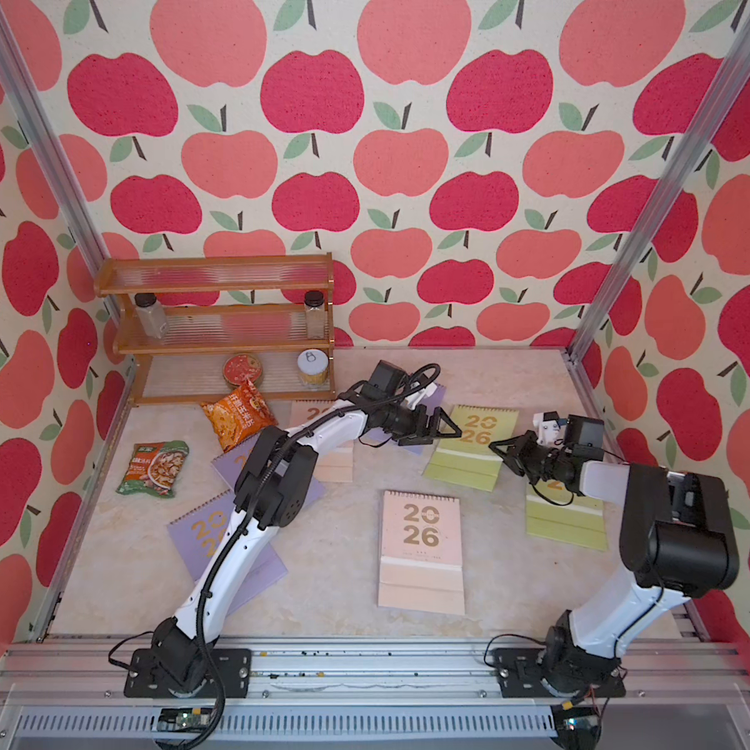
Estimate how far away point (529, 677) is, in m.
0.74
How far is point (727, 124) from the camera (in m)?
0.80
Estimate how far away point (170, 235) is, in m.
1.01
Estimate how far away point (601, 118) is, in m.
0.84
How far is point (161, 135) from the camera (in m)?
0.87
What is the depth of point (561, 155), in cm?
89.5
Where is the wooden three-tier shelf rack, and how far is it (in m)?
(192, 329), 1.169 m
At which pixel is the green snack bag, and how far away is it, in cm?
(156, 467), 98.0 cm
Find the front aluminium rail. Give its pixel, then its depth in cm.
(694, 706), 75.7 cm
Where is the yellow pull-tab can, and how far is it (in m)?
(312, 363), 1.117 m
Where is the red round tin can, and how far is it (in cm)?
(239, 367), 113.5 cm
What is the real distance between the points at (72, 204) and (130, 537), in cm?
68.2
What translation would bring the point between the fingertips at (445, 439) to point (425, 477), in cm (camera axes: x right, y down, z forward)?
-4.0, 8.4, 1.5
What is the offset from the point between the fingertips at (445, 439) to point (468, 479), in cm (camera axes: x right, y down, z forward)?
4.7, 8.4, -0.7
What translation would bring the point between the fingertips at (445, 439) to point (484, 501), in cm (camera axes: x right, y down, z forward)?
7.6, 12.8, -2.3
